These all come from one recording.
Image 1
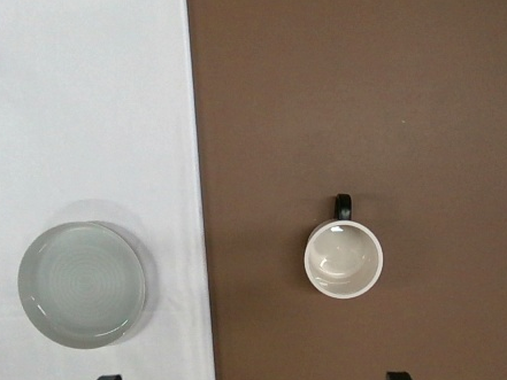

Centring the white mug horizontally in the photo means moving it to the left.
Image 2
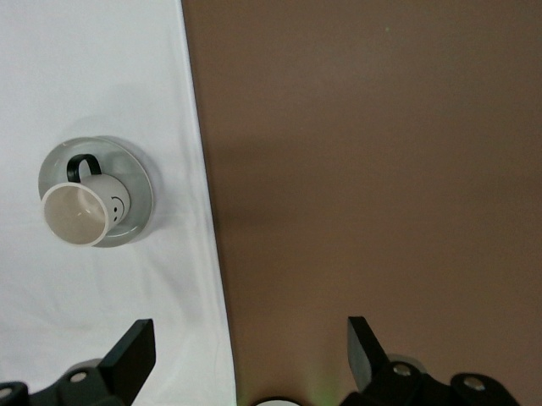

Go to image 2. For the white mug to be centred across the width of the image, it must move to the right.
